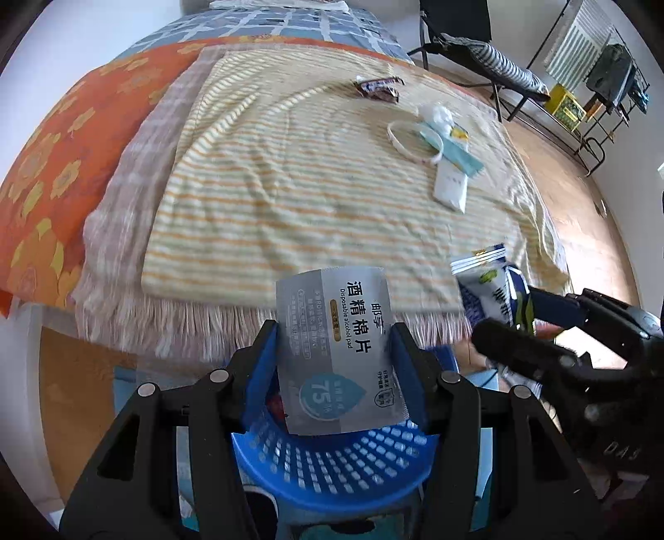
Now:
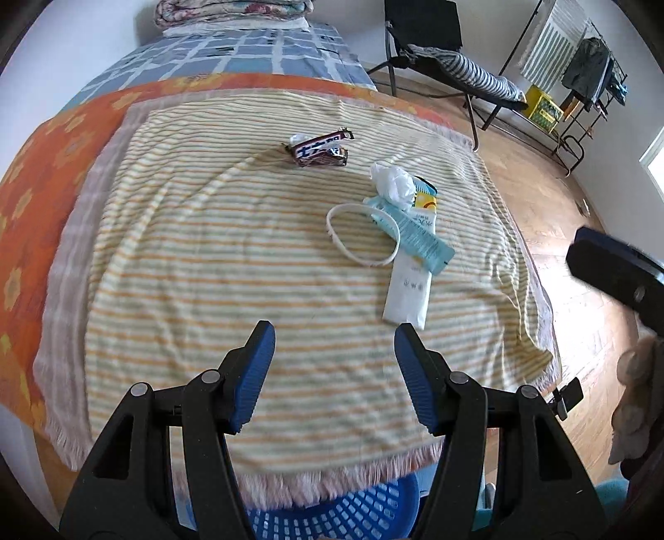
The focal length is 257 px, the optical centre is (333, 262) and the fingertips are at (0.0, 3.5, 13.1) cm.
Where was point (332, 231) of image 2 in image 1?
[392, 135]
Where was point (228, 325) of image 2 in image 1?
[313, 179]
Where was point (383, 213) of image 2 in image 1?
[430, 131]
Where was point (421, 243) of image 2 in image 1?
[459, 156]
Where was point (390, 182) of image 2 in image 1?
[435, 111]
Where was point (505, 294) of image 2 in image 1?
[525, 215]
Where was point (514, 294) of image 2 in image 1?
[533, 219]
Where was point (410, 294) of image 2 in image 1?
[452, 185]
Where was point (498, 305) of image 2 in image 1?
[520, 222]
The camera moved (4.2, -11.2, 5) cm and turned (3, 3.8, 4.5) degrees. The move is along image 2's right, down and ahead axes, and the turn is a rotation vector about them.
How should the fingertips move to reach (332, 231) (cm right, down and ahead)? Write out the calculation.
In image 1: (392, 135)
Lens distortion: too large to triangulate
Estimated depth ~ 24.1 cm
Right of the camera = (x - centre x) * depth / focal length = (332 - 333) * 24.1 / 257 = -0.1 cm
Down from the camera = (y - centre y) * depth / focal length = (231 - 262) * 24.1 / 257 = -2.9 cm
Offset = (right, down, depth) - fingertips = (-0.1, -2.9, 24.1) - (0.0, 3.5, 13.1) = (-0.1, -6.4, 11.0) cm
Between the fingers? no
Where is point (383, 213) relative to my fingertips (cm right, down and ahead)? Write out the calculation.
In image 1: (430, 131)
Lens distortion: too large to triangulate
Estimated depth ~ 24.1 cm
Right of the camera ~ 4.9 cm
Down from the camera ~ -4.7 cm
Offset = (right, down, depth) - fingertips = (4.9, -4.7, 24.1) - (0.0, 3.5, 13.1) = (4.9, -8.2, 11.0) cm
Between the fingers? no
